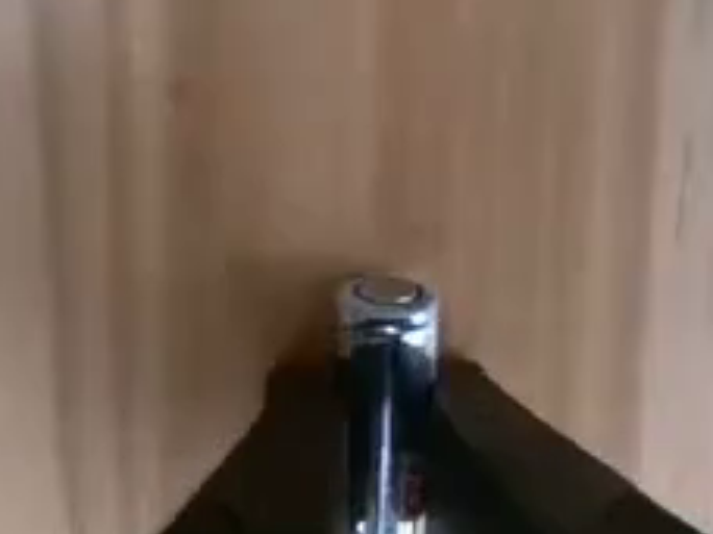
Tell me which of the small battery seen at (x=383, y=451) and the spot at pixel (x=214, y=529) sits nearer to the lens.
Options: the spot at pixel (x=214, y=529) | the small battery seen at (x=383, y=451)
the spot at pixel (x=214, y=529)

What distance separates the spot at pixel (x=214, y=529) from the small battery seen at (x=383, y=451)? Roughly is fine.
3 cm.

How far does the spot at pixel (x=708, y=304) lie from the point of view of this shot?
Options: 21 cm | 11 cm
11 cm

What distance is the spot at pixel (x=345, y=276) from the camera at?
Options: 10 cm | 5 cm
10 cm

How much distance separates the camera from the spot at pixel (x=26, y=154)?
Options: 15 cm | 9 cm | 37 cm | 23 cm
9 cm

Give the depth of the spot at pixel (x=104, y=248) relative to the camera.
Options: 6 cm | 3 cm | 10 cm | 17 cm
10 cm

